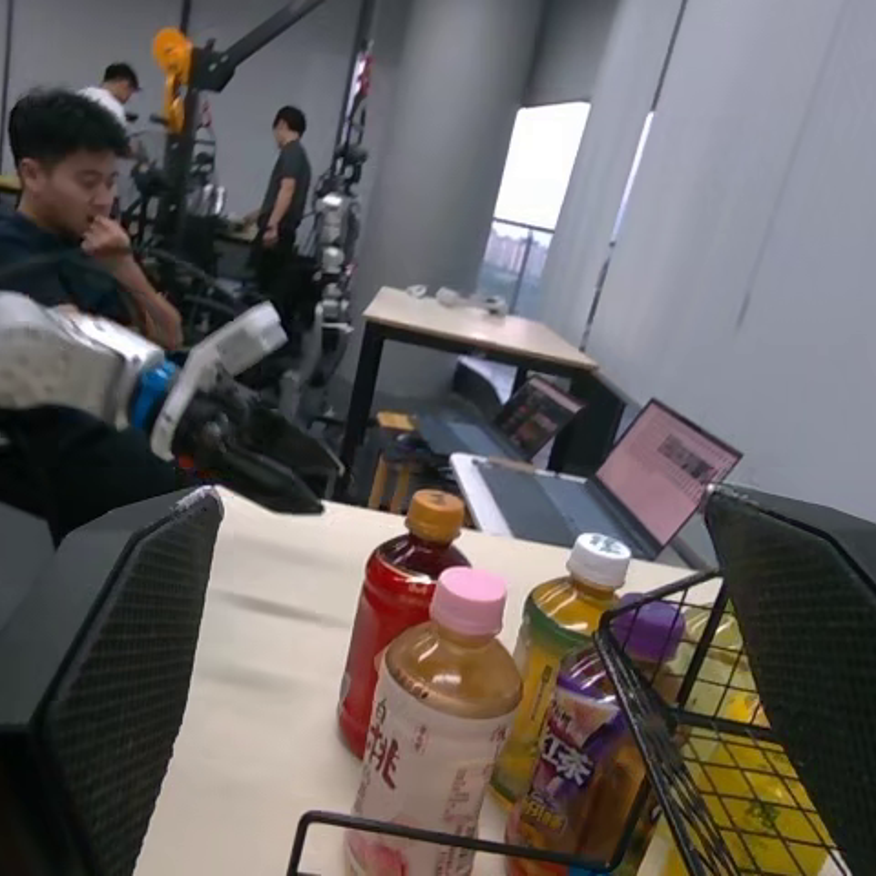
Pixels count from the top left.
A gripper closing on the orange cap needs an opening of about 0.030 meters.
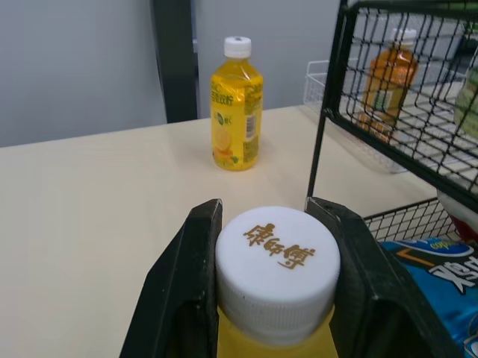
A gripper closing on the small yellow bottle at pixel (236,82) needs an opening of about 0.061 meters.
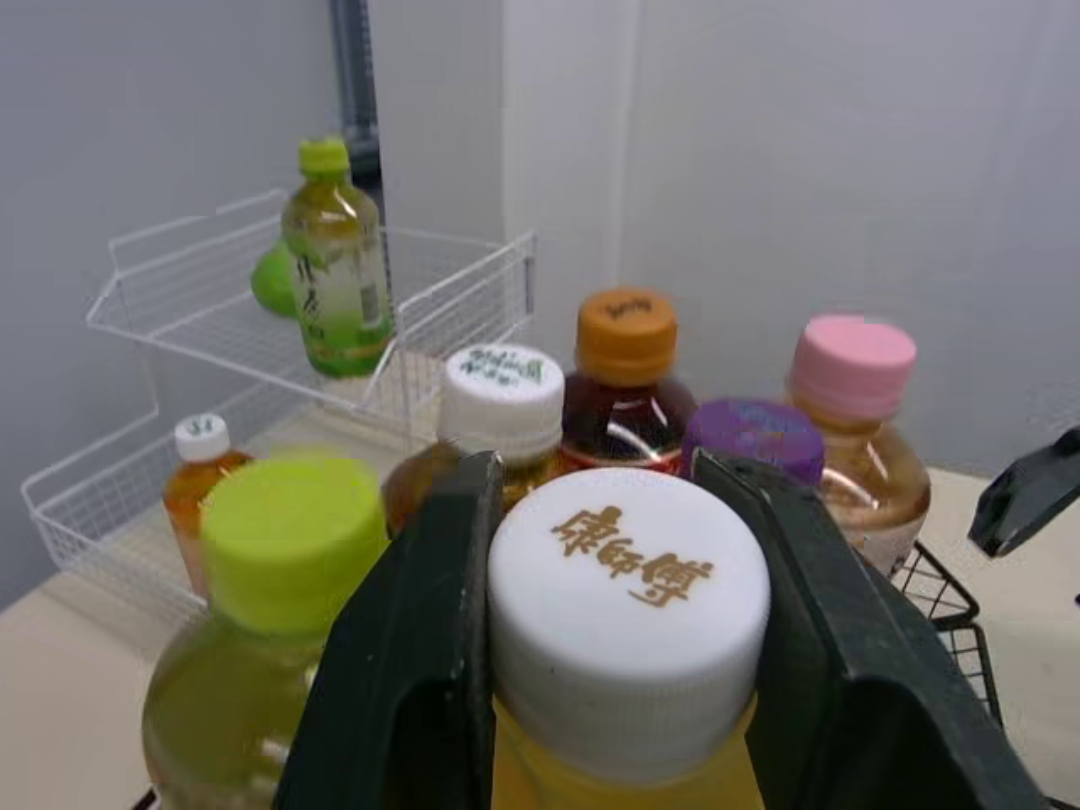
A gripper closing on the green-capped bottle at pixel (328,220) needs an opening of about 0.057 meters.
